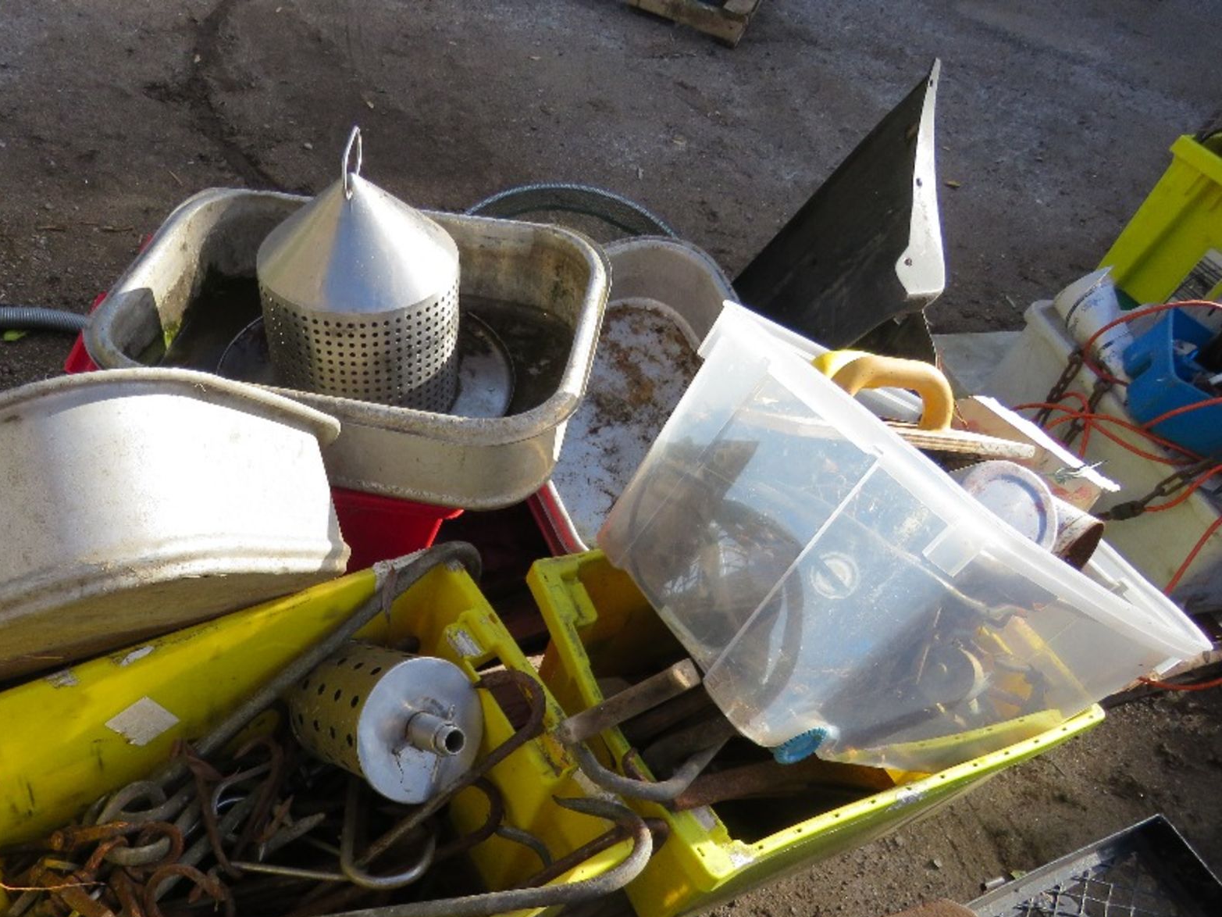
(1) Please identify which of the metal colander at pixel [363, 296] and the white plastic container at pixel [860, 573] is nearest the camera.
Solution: The white plastic container.
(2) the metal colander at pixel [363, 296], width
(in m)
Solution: 0.188 metres.
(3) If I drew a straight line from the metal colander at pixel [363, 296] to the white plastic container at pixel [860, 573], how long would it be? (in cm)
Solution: 49.1 centimetres.
